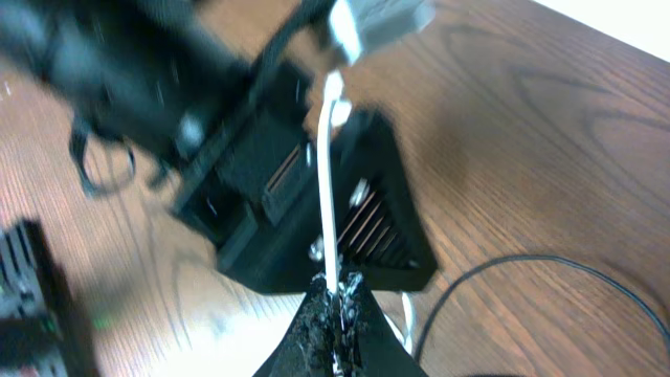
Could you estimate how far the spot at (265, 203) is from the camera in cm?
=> 9.8 cm
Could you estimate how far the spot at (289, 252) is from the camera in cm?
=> 9.3 cm
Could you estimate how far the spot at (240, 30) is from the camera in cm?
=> 56.5 cm
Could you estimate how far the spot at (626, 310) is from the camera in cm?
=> 29.7 cm
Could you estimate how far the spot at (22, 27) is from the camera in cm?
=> 10.0 cm
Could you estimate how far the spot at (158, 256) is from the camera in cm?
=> 44.9 cm
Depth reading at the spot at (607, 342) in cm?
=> 29.2 cm
